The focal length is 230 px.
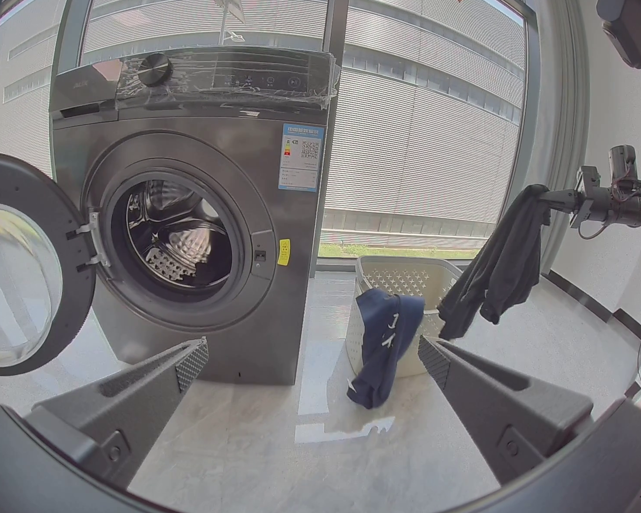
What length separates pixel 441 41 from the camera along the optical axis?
826 mm

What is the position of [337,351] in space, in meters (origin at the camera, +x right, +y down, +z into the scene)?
(0.066, 0.356, 0.819)

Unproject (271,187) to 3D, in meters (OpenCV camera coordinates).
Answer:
(-0.083, -0.117, 0.367)

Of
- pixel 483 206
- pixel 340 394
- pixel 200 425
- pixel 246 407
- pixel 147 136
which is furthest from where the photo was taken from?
pixel 483 206

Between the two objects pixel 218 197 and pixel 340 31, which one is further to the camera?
pixel 340 31

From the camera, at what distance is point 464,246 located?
1.554 meters

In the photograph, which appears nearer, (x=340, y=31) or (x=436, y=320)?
(x=436, y=320)

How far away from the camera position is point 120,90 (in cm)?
23.4

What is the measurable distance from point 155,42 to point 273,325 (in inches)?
55.76

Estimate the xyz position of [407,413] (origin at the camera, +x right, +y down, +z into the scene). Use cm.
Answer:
(27.2, 49.1, 61.1)

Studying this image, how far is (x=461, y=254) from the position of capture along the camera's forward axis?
1574 millimetres

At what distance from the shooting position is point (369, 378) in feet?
1.847

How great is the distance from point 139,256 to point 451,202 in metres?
1.622

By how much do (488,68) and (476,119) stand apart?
36.7cm

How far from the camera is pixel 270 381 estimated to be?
2.063 ft

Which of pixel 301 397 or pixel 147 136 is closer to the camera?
pixel 147 136

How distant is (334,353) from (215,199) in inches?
26.74

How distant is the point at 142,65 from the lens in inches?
8.68

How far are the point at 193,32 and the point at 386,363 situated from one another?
1564 mm

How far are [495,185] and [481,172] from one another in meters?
0.196

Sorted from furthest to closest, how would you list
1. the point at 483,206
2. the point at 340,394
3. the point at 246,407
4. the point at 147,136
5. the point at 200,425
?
the point at 483,206 → the point at 340,394 → the point at 246,407 → the point at 200,425 → the point at 147,136

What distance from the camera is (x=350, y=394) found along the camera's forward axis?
1.909 feet

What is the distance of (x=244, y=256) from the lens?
0.431 meters
